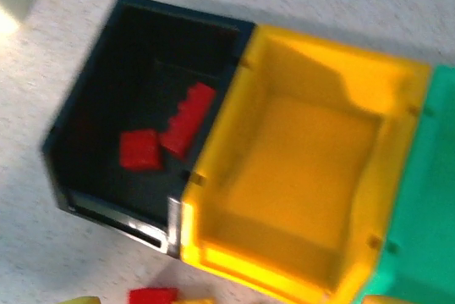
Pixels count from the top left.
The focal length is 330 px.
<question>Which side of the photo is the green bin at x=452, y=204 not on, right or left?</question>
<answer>Left.</answer>
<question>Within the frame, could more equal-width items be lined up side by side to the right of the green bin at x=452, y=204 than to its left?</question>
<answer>No.</answer>
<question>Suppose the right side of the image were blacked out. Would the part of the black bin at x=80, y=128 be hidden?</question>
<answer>No.</answer>
